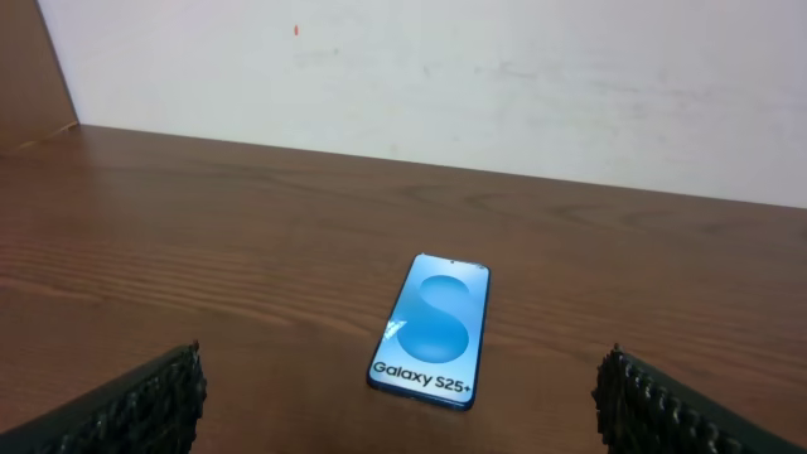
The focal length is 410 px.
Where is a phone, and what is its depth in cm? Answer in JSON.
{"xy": [424, 365], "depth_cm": 29.1}
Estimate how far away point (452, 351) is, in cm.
30.4
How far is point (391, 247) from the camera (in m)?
0.425
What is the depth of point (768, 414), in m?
0.289
